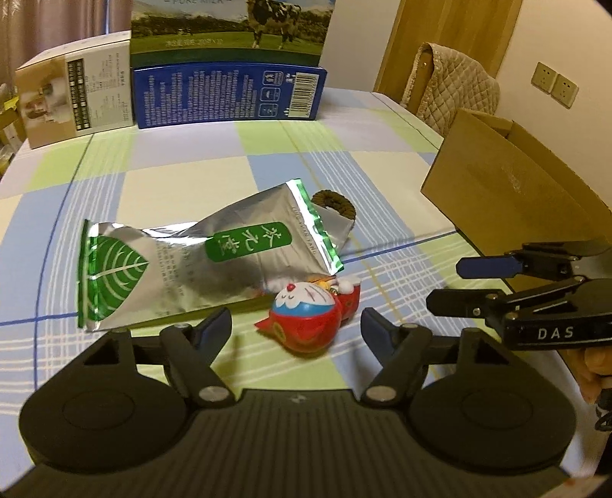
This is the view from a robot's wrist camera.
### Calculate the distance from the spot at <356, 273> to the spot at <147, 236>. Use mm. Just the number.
170

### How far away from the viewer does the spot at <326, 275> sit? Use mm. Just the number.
202

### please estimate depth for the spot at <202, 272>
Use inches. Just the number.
6.8

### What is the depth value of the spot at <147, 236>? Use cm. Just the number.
17.2

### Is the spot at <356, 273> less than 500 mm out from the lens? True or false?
true

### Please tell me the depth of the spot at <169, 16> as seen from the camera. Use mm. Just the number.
240

